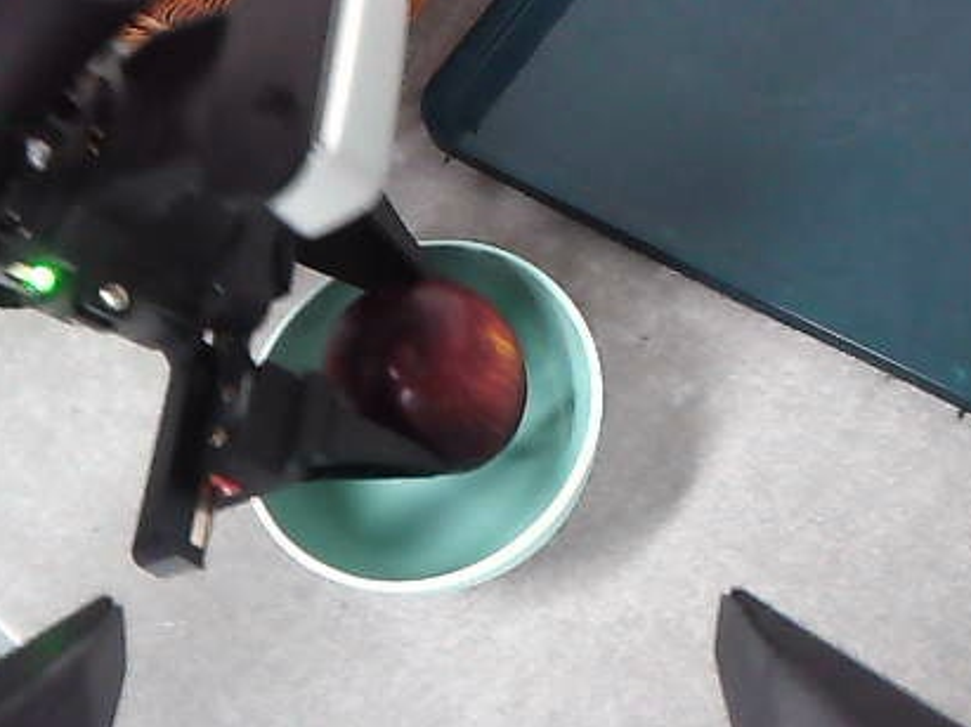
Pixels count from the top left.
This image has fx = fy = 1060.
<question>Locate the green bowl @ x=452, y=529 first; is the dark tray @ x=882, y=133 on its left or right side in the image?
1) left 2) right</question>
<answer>2</answer>
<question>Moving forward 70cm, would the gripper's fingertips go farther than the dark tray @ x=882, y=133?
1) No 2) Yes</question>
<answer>2</answer>
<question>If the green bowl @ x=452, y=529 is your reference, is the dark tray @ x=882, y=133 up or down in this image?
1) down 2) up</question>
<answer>2</answer>
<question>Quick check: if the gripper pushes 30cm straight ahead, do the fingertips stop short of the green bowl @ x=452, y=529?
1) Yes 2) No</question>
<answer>2</answer>
